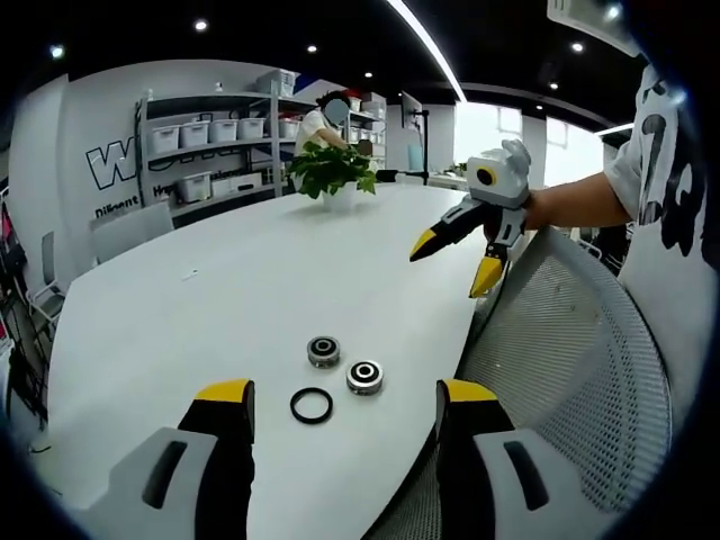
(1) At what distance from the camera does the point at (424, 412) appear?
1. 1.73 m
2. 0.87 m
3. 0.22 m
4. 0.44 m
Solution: 3.
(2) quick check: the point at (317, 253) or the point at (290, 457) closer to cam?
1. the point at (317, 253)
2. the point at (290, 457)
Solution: 2.
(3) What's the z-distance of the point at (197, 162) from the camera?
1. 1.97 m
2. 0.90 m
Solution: 1.
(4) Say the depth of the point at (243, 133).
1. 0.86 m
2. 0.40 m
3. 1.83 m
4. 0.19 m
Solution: 3.
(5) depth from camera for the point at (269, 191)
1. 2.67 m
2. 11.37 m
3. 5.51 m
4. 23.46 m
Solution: 1.
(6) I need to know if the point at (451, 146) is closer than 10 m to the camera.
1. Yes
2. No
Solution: 1.
